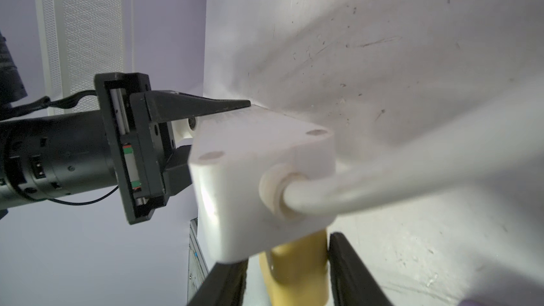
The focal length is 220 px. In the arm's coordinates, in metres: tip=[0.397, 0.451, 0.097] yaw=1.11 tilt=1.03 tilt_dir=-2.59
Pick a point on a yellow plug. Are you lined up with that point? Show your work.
Yellow plug: at (294, 274)
Where the gripper would land if lowered vertically: (287, 247)
Offset right in the image ≈ 0.011 m
Offset up in the image ≈ -0.004 m
Image right, in the arm's axes = (cos(yaw), sin(yaw)) = (cos(1.11), sin(1.11)) = (0.445, 0.896)
Image up, in the arm's axes = (-sin(yaw), cos(yaw)) = (-0.896, 0.445)
Move = offset right · image right + offset up · image up = 0.011 · (0.445, 0.896) + (-0.004) · (-0.896, 0.445) = (0.008, 0.008) m
Goal = tip + move = (0.397, 0.451) + (0.008, 0.008) = (0.405, 0.459) m
Length of the move = √(0.008² + 0.008²) = 0.011 m
Lined up (within 0.02 m)? 0.011 < 0.02, so yes
